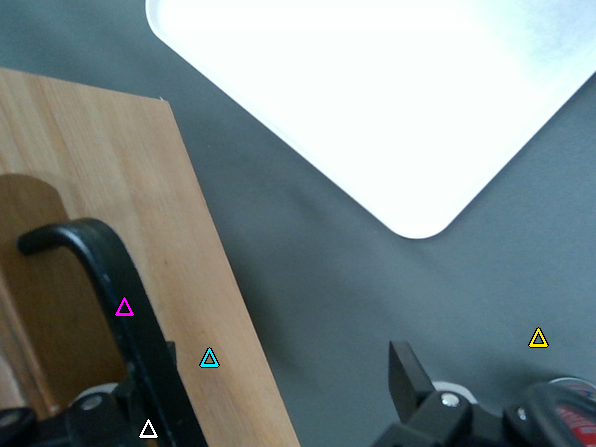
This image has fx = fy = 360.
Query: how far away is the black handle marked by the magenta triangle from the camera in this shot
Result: 0.107 meters
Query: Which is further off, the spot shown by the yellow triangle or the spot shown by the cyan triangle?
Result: The spot shown by the yellow triangle
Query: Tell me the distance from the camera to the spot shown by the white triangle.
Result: 0.114 meters
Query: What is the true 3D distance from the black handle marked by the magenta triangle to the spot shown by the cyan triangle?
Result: 0.094 meters
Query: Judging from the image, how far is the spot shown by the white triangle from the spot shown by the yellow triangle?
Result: 0.332 meters
